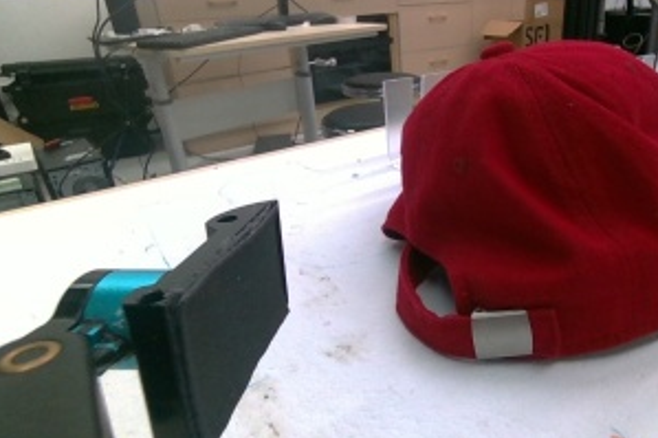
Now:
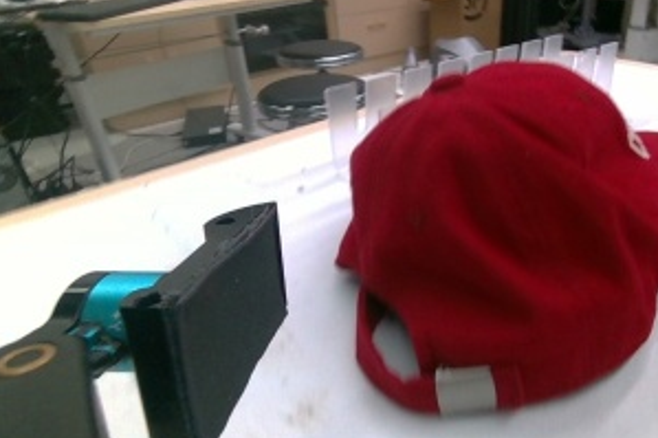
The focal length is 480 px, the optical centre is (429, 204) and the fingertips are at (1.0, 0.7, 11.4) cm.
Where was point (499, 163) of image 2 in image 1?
[543, 112]
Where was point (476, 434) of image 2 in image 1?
[510, 379]
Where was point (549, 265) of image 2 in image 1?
[590, 213]
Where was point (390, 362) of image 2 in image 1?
[429, 307]
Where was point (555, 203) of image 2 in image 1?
[599, 153]
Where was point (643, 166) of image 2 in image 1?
out of view
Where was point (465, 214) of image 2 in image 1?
[507, 161]
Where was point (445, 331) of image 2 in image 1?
[484, 273]
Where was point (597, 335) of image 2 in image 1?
[639, 287]
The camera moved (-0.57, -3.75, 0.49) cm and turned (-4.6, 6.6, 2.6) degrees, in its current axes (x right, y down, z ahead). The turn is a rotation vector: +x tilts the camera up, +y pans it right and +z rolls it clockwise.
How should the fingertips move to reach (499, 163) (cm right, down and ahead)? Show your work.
Same point in image 1: (543, 112)
Lens distortion: small
Without the rotation = (543, 112) rotated by (4.6, -6.6, -2.6) degrees = (482, 70)
Shift in y = 70 - 163 = -93 px
Pixels from centre = 70 - 204 = -134 px
Depth = (focal length * move down - pixels from centre * move ahead) / shift = (480 * (-3.75) - (-134) * 0.49) / (-93) = (-1800 - (-65.66)) / (-93) = -1734.34 / (-93) = 18.6 cm
Right of the camera = (x - centre x) * depth / focal length = (499 - 429) * 18.6 / 480 = 2.7 cm
Down from the camera = (y - centre y) * depth / focal length = (163 - 204) * 18.6 / 480 = -1.6 cm
Offset = (right, down, depth) - fingertips = (2.7, -1.6, 18.6) - (1.0, 0.7, 11.4) = (1.7, -2.3, 7.2) cm
Between the fingers? no
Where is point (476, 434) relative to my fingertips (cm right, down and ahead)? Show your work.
Same point in image 1: (510, 379)
Lens distortion: small
Without the rotation = (510, 379) rotated by (4.6, -6.6, -2.6) degrees = (459, 332)
Shift in y = 332 - 434 = -102 px
Pixels from centre = 332 - 204 = 128 px
Depth = (focal length * move down - pixels from centre * move ahead) / shift = (480 * (-3.75) - 128 * 0.49) / (-102) = (-1800 - 62.72) / (-102) = -1862.72 / (-102) = 18.3 cm
Right of the camera = (x - centre x) * depth / focal length = (476 - 429) * 18.3 / 480 = 1.8 cm
Down from the camera = (y - centre y) * depth / focal length = (434 - 204) * 18.3 / 480 = 8.8 cm
Offset = (right, down, depth) - fingertips = (1.8, 8.8, 18.3) - (1.0, 0.7, 11.4) = (0.8, 8.1, 6.9) cm
Between the fingers? no
